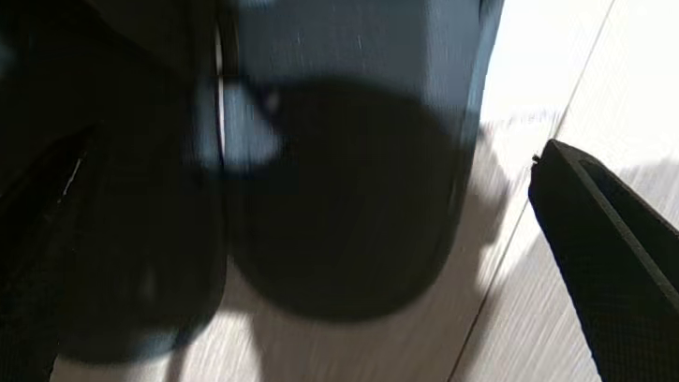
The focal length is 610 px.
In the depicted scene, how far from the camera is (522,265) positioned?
0.23 metres

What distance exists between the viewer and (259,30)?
0.18 meters

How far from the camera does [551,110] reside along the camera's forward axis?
21.6cm

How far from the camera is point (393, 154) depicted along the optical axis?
20.4 centimetres

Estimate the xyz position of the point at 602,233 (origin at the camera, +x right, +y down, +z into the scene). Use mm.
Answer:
(44, 7, 107)

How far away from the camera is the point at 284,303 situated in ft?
0.72

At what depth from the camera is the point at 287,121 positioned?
19.4 centimetres

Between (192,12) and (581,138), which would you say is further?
(581,138)

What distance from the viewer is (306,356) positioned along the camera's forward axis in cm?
23.1

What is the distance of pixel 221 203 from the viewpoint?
0.20 meters

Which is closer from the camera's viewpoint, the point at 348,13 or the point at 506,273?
the point at 348,13

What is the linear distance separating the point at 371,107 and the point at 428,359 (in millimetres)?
106

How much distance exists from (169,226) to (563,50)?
14.3cm

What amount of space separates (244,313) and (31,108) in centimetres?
10.1

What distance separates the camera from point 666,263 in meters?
0.10

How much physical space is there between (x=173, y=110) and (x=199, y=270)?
0.06 m

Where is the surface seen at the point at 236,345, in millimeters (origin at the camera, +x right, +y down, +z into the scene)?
(-38, 57, 222)

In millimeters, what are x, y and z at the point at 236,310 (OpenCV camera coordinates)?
(-37, 43, 218)

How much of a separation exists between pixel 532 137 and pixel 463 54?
0.141 feet
